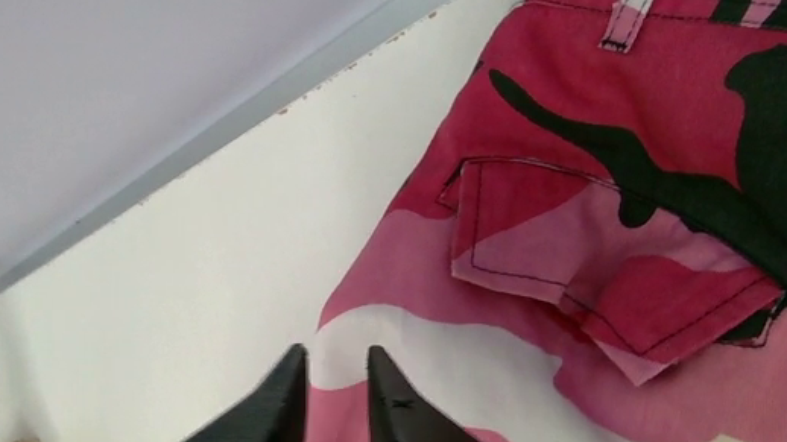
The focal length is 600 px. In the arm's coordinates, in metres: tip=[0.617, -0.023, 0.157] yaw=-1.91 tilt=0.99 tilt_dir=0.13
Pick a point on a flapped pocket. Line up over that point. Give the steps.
Flapped pocket: at (617, 263)
Going straight down, the gripper lands at: (430, 337)
Gap right in the image ~ 0.046 m
Gap up in the image ~ 0.025 m
Image right, in the arm's axes = (cos(yaw), sin(yaw)) = (cos(-1.91), sin(-1.91)) = (-0.333, -0.943)
Image up, in the arm's axes = (-sin(yaw), cos(yaw)) = (0.943, -0.333)
Move = gap right * image right + gap up * image up = 0.046 * (-0.333, -0.943) + 0.025 * (0.943, -0.333) = (0.008, -0.052) m
Target = tip + move = (0.617, -0.023) + (0.008, -0.052) = (0.625, -0.075) m
Distance to move = sqrt(0.008**2 + (-0.052)**2) = 0.053 m
Lined up before the move (within 0.02 m)? 0.053 >= 0.02, so no
